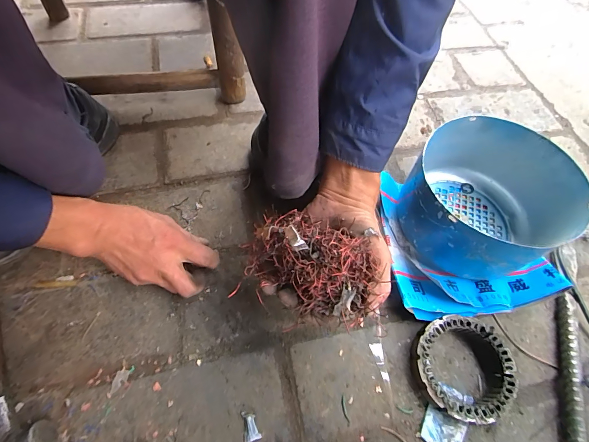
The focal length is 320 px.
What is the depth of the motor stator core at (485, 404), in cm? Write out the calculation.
Opposite edges: (466, 317), (467, 423)
Actual size ~ 12.4 cm
Apparent size = sqrt((467 - 466)**2 + (423 - 317)**2) = 106 px
Distance = focal length * actual size / apparent size = 320 * 12.4 / 106 = 37.4 cm
